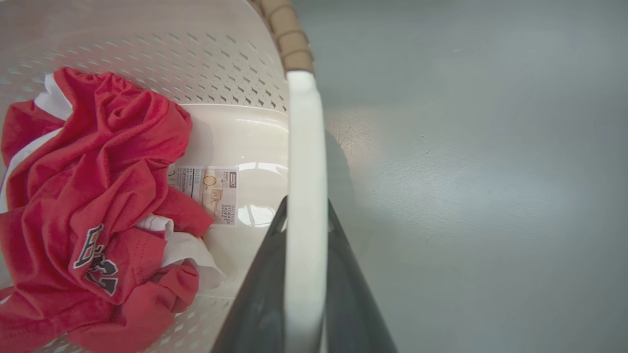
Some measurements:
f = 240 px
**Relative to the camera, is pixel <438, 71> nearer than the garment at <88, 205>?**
no

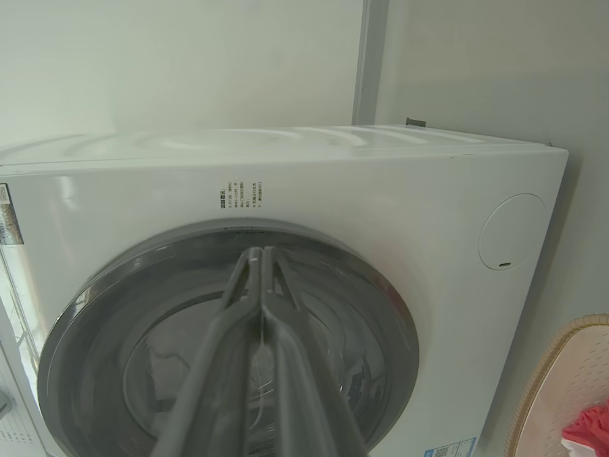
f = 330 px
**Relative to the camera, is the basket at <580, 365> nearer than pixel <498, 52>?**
yes

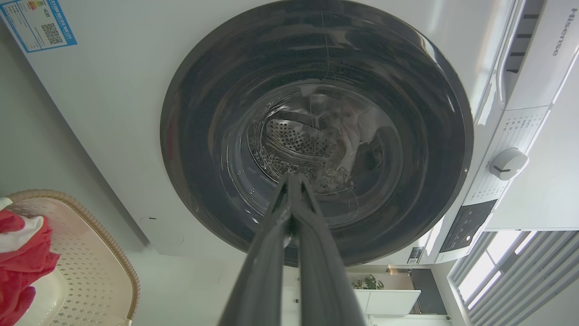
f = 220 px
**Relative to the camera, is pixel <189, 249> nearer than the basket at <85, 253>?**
no

